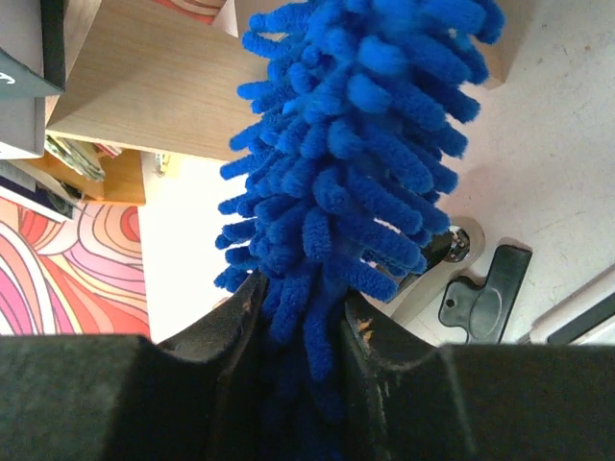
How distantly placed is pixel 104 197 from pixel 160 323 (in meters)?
0.274

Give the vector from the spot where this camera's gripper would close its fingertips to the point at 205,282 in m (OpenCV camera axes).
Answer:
(-0.157, 0.058, 0.444)

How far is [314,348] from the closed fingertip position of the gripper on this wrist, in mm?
48

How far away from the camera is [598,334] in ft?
0.706

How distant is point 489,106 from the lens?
273 mm

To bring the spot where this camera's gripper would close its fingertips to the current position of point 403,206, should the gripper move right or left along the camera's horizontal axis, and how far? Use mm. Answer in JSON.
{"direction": "right", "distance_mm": 29}

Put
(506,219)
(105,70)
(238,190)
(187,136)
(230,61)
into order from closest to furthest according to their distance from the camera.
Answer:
1. (506,219)
2. (105,70)
3. (187,136)
4. (230,61)
5. (238,190)

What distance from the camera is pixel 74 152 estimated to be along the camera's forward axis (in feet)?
1.709

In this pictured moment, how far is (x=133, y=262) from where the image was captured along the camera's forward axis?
0.850 m

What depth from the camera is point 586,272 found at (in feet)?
0.746

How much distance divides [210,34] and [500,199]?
33.3 centimetres

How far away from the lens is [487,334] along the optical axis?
0.859 feet

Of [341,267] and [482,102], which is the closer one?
[341,267]

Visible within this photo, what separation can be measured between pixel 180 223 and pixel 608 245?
1.966ft

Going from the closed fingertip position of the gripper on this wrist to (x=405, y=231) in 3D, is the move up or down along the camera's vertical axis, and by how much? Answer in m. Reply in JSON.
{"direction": "up", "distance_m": 0.018}

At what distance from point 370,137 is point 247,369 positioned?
0.069 m

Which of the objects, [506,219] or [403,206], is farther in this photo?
[506,219]

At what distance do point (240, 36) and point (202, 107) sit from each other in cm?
17.9

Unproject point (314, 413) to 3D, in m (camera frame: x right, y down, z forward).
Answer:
(0.002, 0.049, 0.104)

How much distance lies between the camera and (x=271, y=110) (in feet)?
0.429

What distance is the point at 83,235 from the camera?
80.1 centimetres

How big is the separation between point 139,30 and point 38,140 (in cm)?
19.9

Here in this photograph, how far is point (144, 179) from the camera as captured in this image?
81.3 cm

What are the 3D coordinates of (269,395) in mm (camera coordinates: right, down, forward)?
(-10, 44, 104)

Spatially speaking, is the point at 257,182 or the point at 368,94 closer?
the point at 368,94

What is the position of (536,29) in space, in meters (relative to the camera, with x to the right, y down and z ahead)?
(0.153, -0.137, 0.251)

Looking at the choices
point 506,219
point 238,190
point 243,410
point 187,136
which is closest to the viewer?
point 243,410
